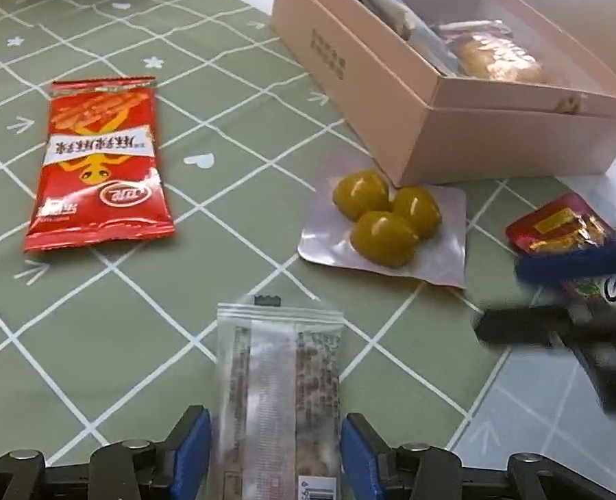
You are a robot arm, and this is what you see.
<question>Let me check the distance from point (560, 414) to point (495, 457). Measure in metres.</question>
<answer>0.043 m</answer>
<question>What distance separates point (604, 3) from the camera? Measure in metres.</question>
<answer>0.607 m</answer>
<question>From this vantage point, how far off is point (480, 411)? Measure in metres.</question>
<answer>0.190 m</answer>
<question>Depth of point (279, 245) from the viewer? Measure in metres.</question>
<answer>0.223 m</answer>
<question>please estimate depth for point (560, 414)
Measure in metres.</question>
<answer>0.196 m</answer>
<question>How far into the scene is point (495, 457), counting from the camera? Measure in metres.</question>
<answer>0.177 m</answer>
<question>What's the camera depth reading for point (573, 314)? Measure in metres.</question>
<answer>0.153 m</answer>
